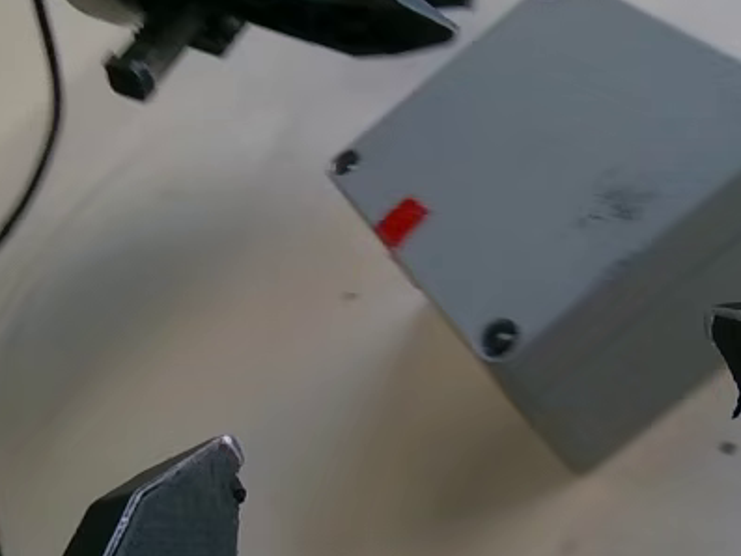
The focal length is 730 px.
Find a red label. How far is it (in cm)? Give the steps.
Location: (409, 211)
Opposite edges: (383, 240), (418, 204)
Size in pixels = √((418 - 383)² + (240 - 204)²) = 50 px
Actual size ≈ 1.1 cm
Distance from the camera = focal length · actual size / size in pixels = 730 · 1.1 / 50 = 16.1 cm
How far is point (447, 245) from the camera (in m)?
0.150
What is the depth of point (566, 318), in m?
0.132
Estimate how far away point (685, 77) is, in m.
0.141
